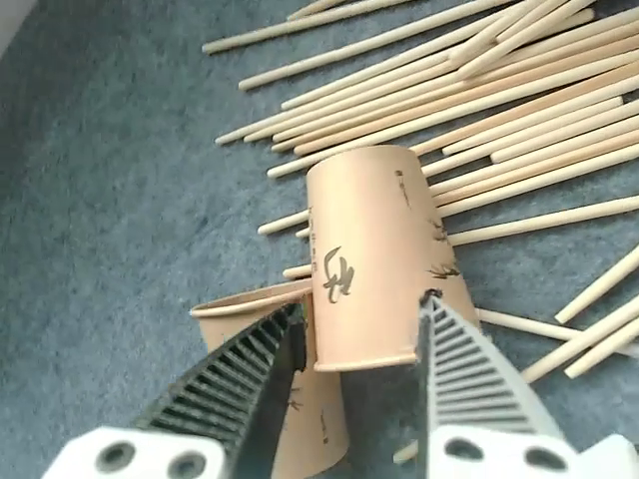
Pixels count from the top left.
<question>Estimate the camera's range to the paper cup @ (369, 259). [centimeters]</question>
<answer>17.4 centimeters</answer>
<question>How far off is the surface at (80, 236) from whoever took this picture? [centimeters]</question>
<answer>36.9 centimeters</answer>
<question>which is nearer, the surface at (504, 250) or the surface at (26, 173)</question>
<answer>the surface at (504, 250)</answer>
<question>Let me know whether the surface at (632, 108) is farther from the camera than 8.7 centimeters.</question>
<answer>yes</answer>
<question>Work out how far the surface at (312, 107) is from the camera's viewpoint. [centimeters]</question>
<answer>25.9 centimeters</answer>
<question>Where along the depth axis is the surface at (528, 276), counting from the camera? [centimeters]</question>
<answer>20.7 centimeters</answer>
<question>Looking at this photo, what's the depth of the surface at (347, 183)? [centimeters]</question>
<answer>19.0 centimeters</answer>
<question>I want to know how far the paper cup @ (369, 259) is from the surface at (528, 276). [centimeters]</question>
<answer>8.4 centimeters</answer>
